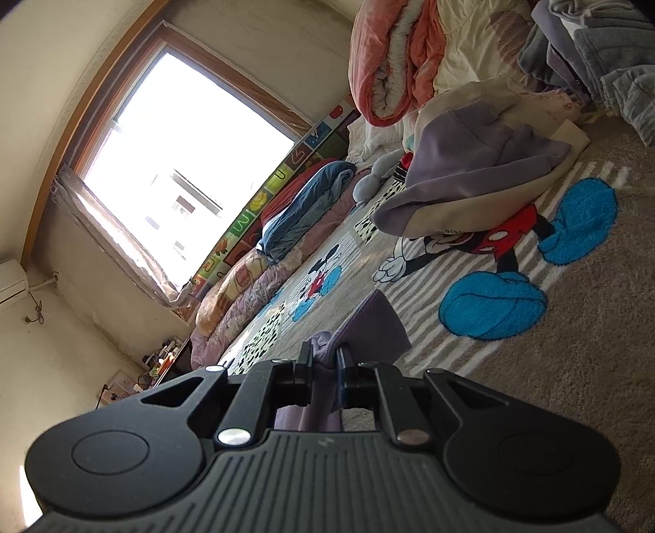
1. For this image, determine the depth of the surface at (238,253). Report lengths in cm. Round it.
184 cm
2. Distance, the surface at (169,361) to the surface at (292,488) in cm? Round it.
204 cm
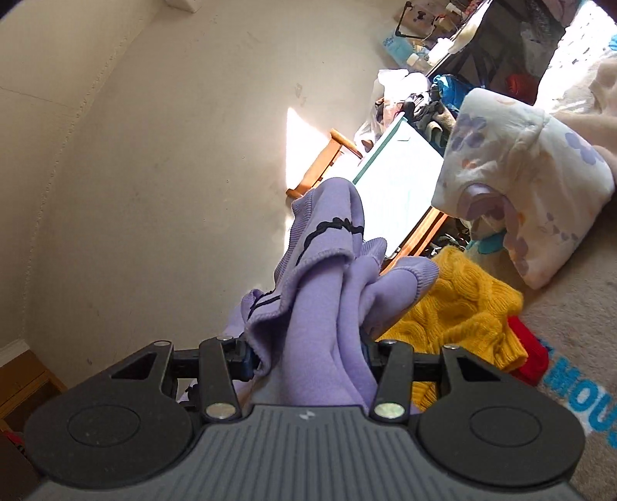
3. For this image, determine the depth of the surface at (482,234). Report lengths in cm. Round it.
39 cm
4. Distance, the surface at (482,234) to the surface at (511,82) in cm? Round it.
150 cm
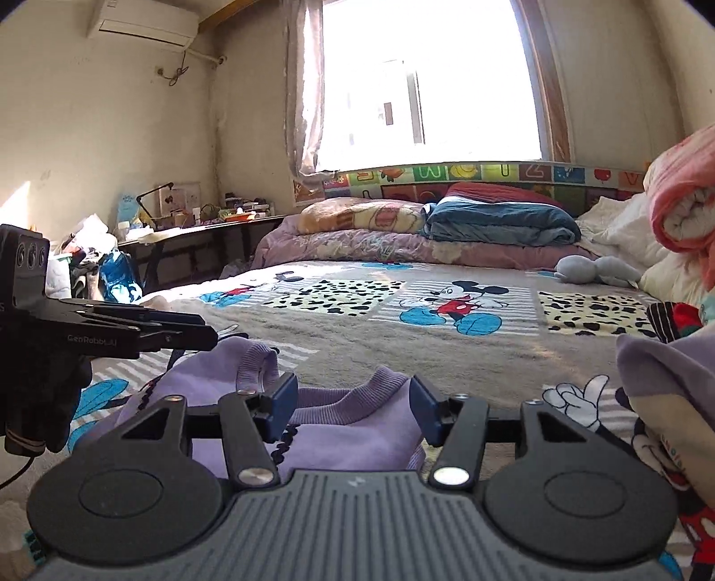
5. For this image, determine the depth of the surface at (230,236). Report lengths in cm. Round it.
226 cm
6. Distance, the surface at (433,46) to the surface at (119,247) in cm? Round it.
201 cm
